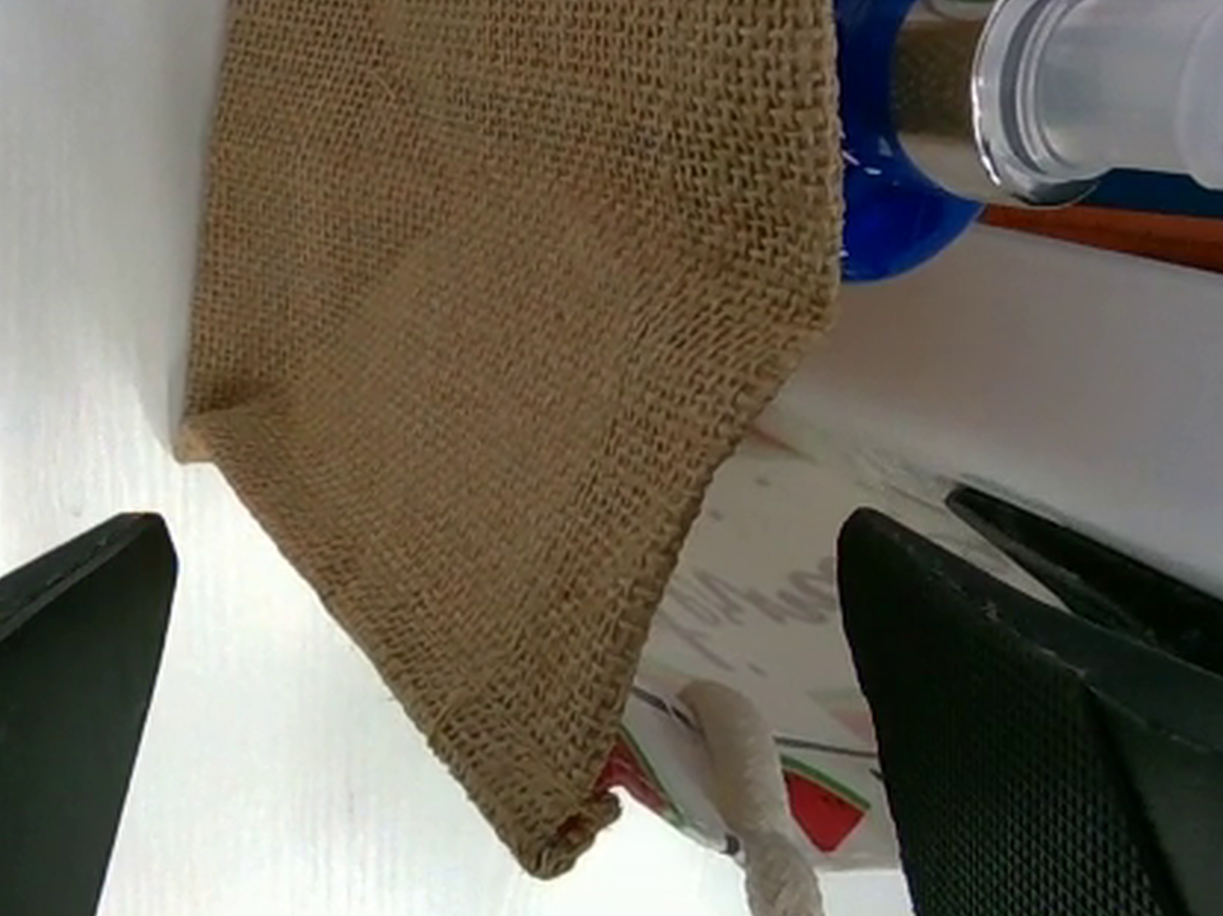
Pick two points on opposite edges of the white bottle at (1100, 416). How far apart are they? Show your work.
Actual size ≈ 4.6 cm
Endpoints: (1063, 523), (1153, 264)
Size in pixels = √((1153 − 1063)² + (523 − 264)²) = 274 px
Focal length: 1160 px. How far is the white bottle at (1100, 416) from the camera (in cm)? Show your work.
Distance from the camera = focal length × actual size ÷ size in pixels = 1160 × 4.6 ÷ 274 = 19.5 cm
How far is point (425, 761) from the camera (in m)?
0.31
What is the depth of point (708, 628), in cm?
20.3
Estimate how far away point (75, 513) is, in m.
0.25
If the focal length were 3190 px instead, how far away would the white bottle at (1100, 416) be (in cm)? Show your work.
Distance from the camera = focal length × actual size ÷ size in pixels = 3190 × 4.6 ÷ 274 = 53.6 cm
